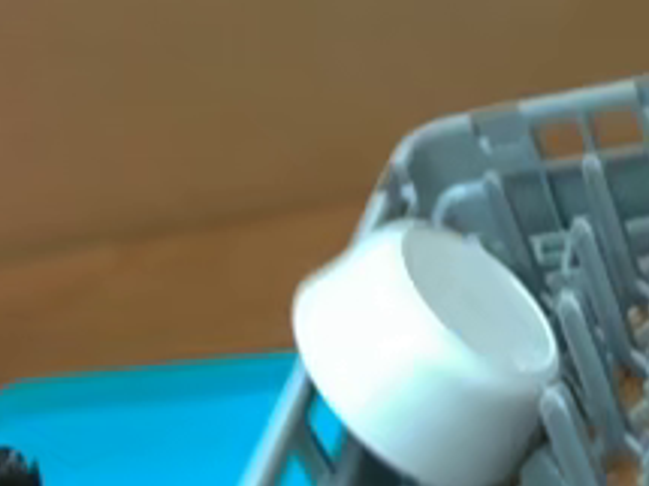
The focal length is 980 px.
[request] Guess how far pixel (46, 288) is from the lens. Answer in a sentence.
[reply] In this image, the depth of pixel (46, 288) is roughly 83.8 cm.
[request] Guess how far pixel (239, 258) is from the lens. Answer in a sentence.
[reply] In this image, the depth of pixel (239, 258) is roughly 74.6 cm.
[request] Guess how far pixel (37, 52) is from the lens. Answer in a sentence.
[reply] In this image, the depth of pixel (37, 52) is roughly 78.1 cm.
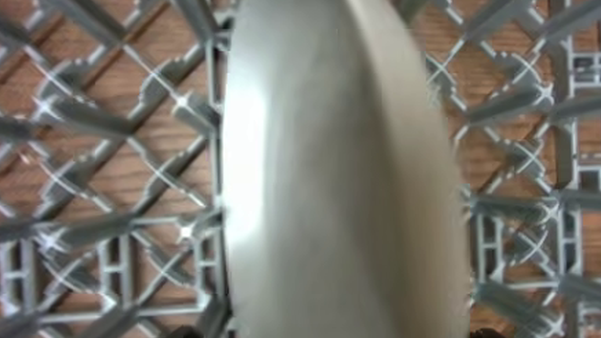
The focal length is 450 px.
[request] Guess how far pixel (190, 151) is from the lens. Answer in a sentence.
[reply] In this image, the depth of pixel (190, 151) is roughly 26.2 cm.
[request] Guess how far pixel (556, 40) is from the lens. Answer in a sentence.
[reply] In this image, the depth of pixel (556, 40) is roughly 26.8 cm.
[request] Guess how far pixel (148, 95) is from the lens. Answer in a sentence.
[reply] In this image, the depth of pixel (148, 95) is roughly 26.1 cm.
